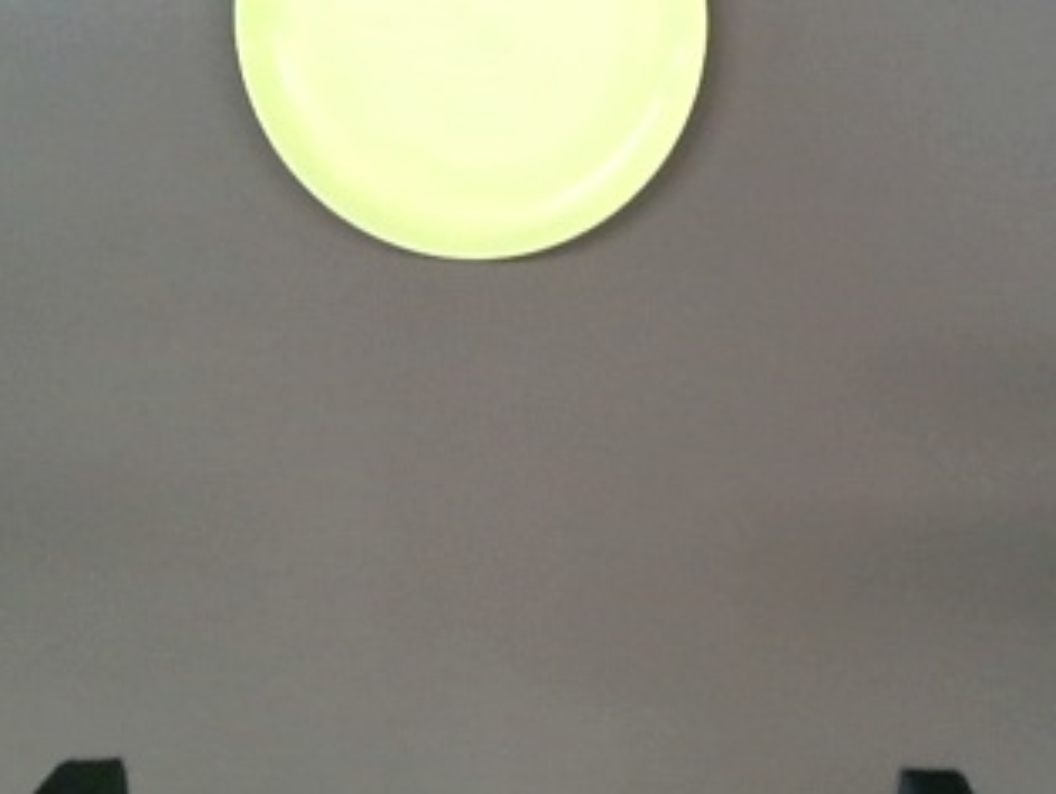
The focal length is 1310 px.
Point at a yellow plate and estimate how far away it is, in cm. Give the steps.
Location: (472, 18)
Opposite edges: (233, 18), (707, 18)
Size in pixels = 707 - 233 = 474 px
Actual size ≈ 18.5 cm
Depth = focal length × actual size / size in pixels = 1310 × 18.5 / 474 = 51.1 cm
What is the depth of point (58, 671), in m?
0.592
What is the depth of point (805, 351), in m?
0.545
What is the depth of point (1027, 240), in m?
0.532
